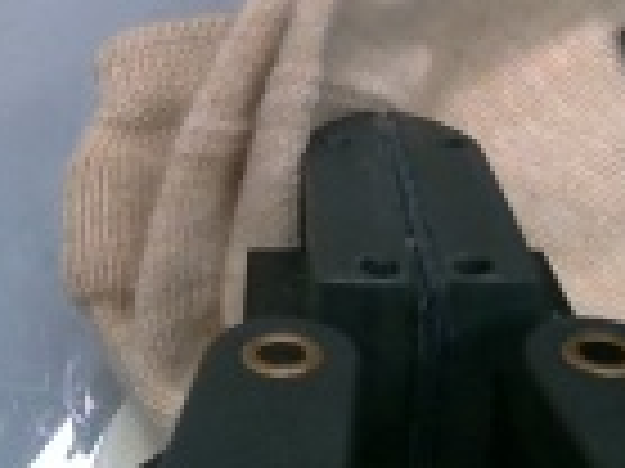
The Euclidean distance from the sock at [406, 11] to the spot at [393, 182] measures 3 cm.
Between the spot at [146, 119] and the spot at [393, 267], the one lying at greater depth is the spot at [146, 119].
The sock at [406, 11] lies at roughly 10 cm from the camera.
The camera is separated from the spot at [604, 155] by 11 cm.
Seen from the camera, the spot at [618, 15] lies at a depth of 11 cm.
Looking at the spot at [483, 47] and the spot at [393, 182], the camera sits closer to the spot at [393, 182].
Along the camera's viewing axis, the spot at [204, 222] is 9 cm out.
